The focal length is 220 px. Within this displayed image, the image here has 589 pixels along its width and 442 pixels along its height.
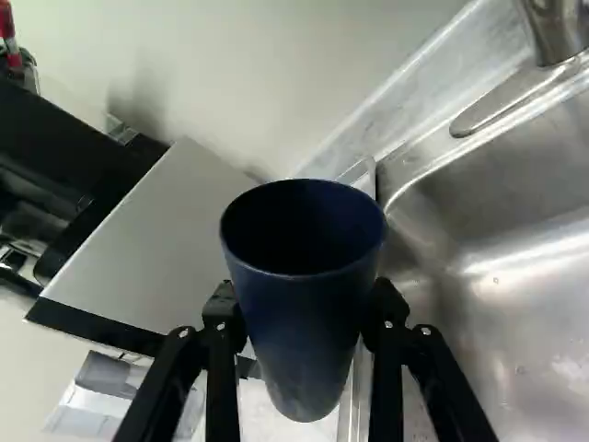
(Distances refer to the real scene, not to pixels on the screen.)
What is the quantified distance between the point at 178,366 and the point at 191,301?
261 millimetres

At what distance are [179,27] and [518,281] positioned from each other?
67.8cm

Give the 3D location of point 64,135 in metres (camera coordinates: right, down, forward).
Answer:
(-0.381, -0.153, 0.340)

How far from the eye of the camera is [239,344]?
133mm

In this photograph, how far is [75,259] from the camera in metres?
0.271

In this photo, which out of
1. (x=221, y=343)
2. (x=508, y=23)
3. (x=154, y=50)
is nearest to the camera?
(x=221, y=343)

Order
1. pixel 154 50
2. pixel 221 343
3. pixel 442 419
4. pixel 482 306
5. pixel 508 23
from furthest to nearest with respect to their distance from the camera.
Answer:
pixel 154 50, pixel 482 306, pixel 508 23, pixel 221 343, pixel 442 419

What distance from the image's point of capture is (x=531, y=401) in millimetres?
254

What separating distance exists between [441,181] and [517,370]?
0.270 meters

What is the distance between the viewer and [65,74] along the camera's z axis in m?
0.457

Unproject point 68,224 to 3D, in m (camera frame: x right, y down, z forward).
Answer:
(-0.359, -0.010, 0.329)

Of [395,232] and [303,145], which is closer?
[395,232]

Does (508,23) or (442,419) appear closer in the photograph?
(442,419)

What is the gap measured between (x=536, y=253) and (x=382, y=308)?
358 millimetres

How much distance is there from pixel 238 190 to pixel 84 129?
0.270 m

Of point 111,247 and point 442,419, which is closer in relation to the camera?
point 442,419

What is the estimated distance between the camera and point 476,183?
0.306 m

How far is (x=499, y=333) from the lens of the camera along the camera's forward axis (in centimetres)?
31.3

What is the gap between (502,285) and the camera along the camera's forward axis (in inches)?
13.29

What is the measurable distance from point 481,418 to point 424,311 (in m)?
0.290

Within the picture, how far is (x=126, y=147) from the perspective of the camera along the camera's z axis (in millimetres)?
393

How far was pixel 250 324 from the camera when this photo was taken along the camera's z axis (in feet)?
0.342

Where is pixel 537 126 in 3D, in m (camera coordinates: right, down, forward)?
(0.266, -0.118, 0.239)
